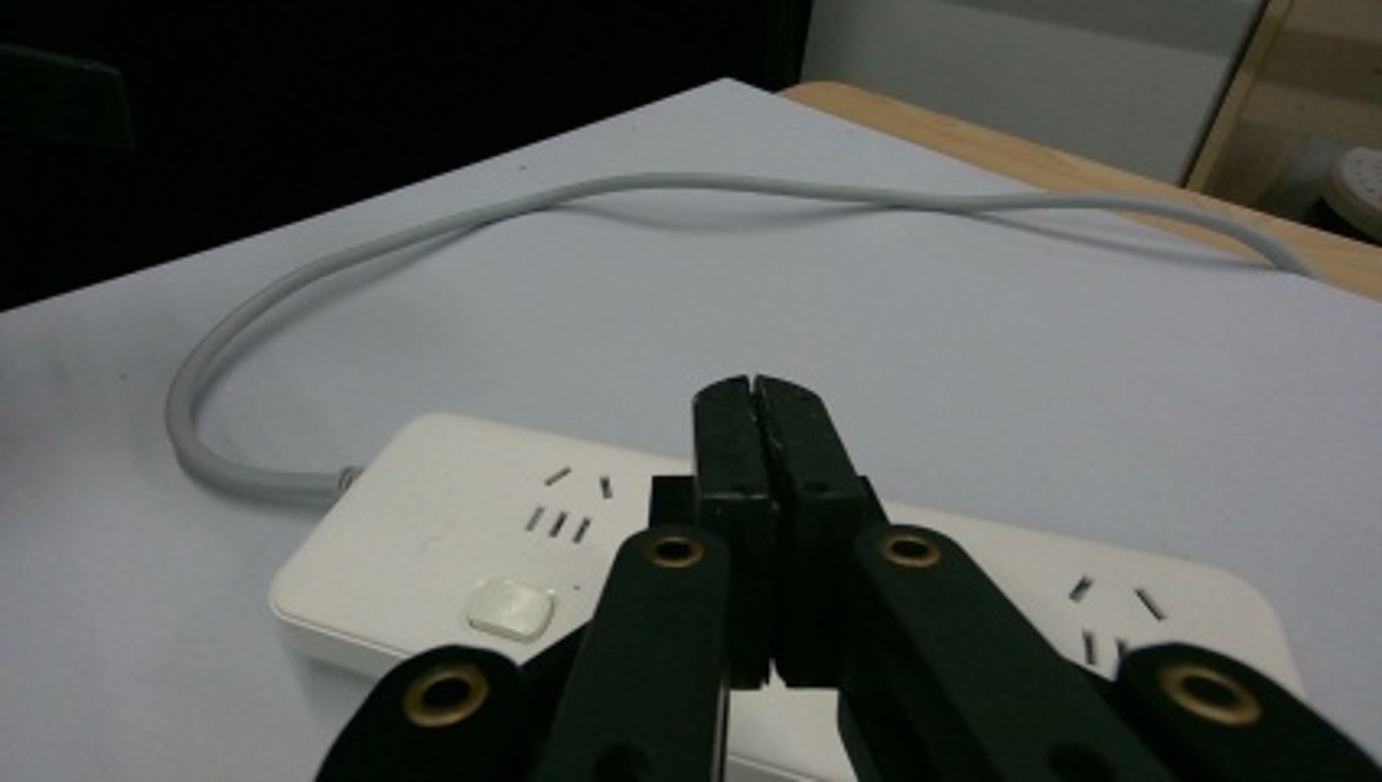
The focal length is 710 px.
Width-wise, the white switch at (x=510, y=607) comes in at 1.2cm.
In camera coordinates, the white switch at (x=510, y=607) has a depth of 15.4cm.
